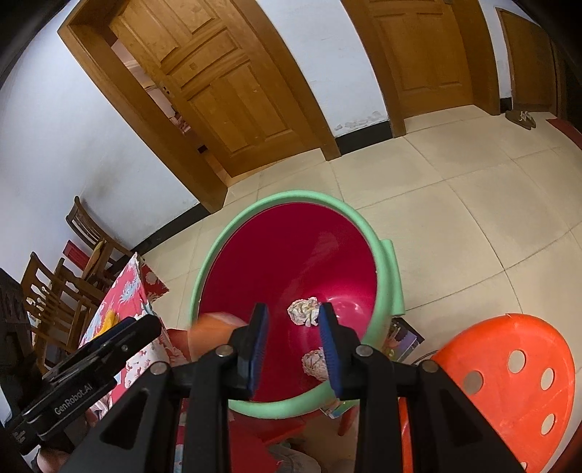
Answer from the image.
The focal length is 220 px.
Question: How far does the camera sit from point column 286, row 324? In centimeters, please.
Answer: around 42.8 centimeters

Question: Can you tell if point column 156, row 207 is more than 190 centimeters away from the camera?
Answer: no

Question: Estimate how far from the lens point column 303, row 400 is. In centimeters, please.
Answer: around 14.1 centimeters

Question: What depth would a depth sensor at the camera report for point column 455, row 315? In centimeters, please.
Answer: around 52.8 centimeters

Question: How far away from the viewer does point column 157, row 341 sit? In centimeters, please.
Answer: around 25.3 centimeters

